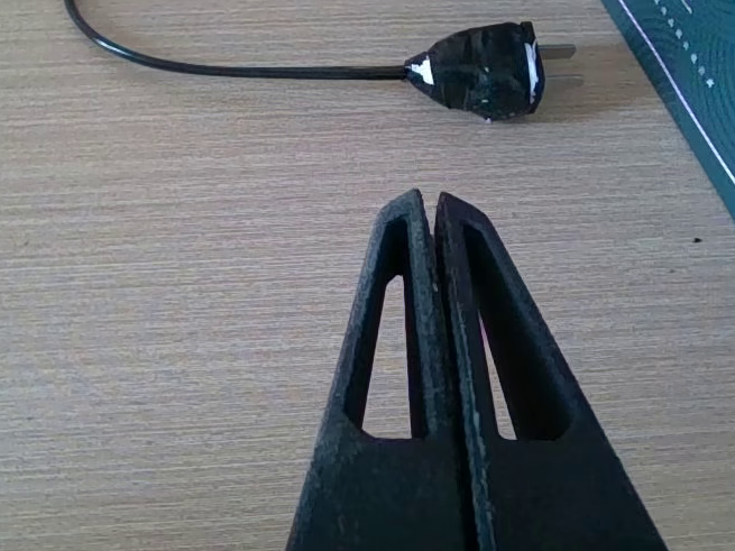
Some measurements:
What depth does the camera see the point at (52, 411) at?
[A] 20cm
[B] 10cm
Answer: [A]
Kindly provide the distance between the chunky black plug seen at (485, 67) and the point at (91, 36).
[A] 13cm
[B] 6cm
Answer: [A]
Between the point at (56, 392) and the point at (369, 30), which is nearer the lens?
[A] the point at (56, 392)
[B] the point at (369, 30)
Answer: [A]
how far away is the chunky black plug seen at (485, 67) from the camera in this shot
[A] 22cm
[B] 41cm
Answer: [A]
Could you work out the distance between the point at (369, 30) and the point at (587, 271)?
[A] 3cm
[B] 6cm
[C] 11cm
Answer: [C]
